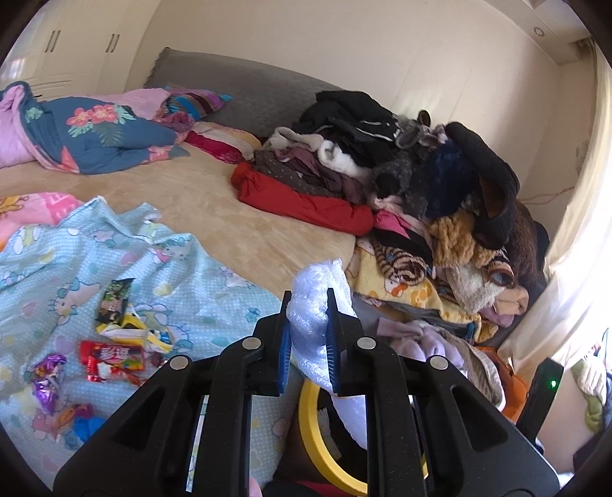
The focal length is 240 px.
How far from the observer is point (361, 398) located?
0.523ft

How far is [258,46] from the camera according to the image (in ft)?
4.32

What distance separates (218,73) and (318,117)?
1.01 metres

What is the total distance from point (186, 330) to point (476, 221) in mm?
886

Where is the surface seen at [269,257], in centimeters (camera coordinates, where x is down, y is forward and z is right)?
(3.4, 55.6, -8.7)

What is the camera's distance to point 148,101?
879mm

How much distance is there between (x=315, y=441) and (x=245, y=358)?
227mm

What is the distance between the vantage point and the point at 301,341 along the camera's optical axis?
0.10 meters

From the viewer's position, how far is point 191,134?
111.7cm

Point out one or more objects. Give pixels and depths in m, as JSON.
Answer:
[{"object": "bed", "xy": [230, 214], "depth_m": 0.654}]

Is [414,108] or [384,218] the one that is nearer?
[384,218]

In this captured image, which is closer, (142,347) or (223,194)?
(142,347)

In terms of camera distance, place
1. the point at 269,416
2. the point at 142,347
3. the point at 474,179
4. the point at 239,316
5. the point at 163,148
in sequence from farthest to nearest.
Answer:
the point at 163,148 → the point at 474,179 → the point at 239,316 → the point at 269,416 → the point at 142,347

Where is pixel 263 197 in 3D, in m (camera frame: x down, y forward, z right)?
(-0.149, 0.746, -0.136)

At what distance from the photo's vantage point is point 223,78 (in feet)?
4.23

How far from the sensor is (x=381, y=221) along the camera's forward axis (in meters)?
0.87

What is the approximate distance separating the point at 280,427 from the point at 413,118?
5.612ft

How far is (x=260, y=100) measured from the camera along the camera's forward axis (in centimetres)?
128.9
